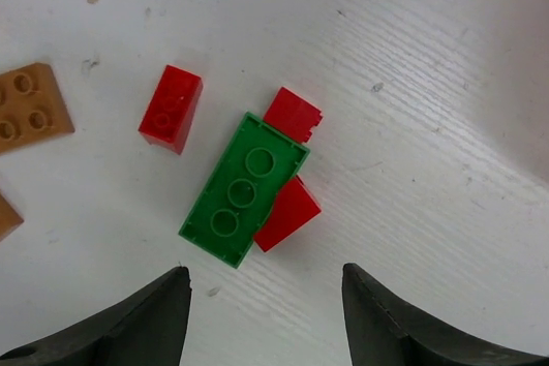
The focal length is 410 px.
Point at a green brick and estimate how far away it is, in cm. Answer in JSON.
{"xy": [258, 161], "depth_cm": 17.8}
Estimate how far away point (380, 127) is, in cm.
18.1
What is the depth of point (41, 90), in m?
0.18
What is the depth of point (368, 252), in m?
0.20
